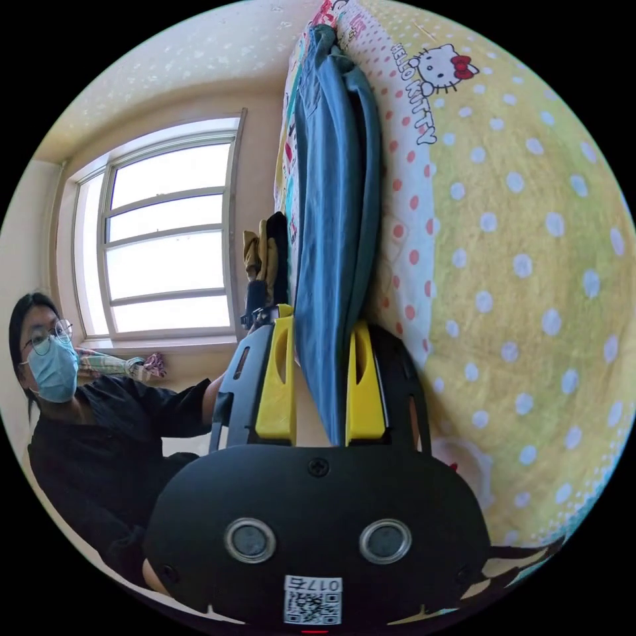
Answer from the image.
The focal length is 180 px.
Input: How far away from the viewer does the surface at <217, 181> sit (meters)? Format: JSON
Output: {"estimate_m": 0.923}
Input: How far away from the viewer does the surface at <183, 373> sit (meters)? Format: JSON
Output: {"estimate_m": 1.121}
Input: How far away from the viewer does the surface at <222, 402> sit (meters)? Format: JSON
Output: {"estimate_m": 0.067}
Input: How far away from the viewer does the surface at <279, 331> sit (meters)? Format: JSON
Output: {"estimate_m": 0.101}
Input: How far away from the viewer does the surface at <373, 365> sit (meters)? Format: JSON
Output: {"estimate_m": 0.082}
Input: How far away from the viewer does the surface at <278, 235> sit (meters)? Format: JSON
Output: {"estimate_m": 0.478}
